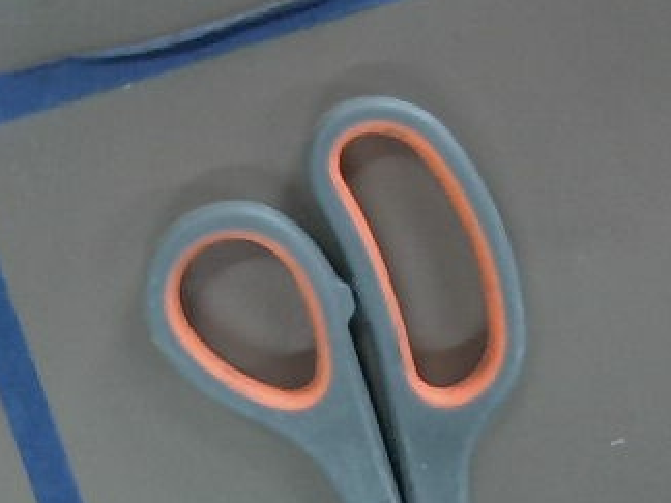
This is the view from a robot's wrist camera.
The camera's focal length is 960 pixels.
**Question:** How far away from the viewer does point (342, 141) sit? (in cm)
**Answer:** 20.7 cm

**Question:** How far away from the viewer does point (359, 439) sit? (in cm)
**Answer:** 20.6 cm

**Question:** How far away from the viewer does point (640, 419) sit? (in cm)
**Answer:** 22.0 cm

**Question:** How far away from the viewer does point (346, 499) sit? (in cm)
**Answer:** 20.8 cm

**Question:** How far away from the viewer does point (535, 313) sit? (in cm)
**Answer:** 21.6 cm

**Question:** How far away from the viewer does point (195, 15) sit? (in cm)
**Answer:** 20.5 cm

